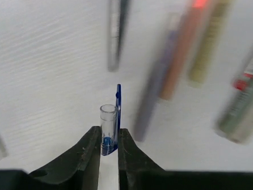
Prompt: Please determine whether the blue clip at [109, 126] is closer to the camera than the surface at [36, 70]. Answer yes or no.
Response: Yes

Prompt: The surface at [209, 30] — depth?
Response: Around 17.7 cm

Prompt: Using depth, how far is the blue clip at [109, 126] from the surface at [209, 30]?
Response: Around 10.9 cm

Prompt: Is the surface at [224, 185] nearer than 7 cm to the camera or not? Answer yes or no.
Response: Yes

